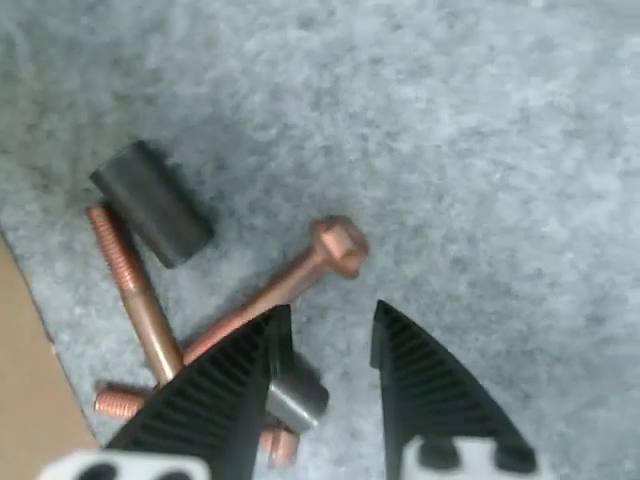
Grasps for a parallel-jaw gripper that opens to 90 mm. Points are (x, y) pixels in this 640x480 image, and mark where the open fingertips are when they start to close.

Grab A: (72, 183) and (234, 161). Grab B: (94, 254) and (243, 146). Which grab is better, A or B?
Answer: A

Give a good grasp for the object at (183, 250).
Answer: [[100, 95], [227, 287]]

